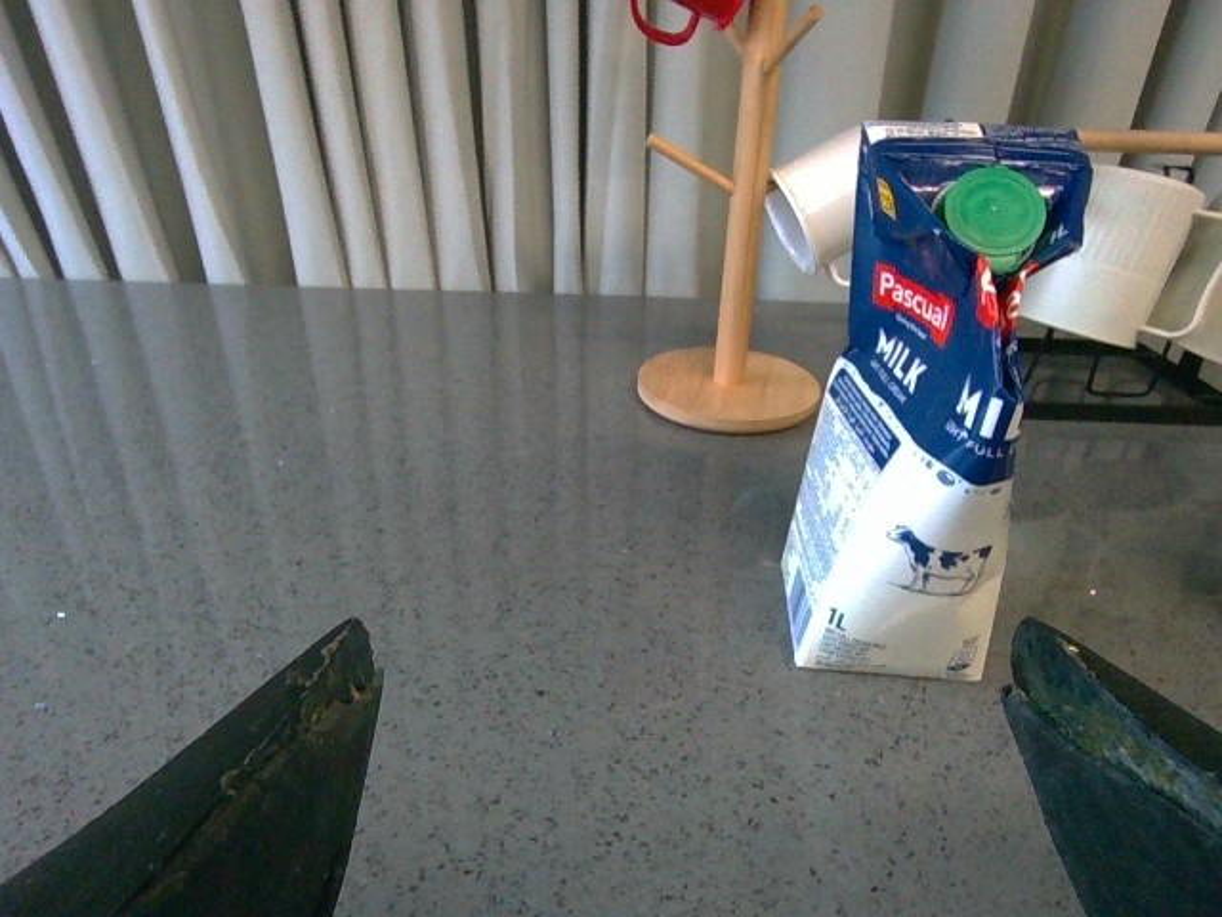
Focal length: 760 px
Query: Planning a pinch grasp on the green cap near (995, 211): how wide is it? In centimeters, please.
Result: It measures about 3.0 centimeters.
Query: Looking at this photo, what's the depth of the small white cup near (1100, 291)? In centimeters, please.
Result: It's about 45.6 centimeters away.
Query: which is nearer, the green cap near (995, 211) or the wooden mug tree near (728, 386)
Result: That would be the green cap.
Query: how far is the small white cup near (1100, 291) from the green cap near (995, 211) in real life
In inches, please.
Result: Approximately 11.4 inches.
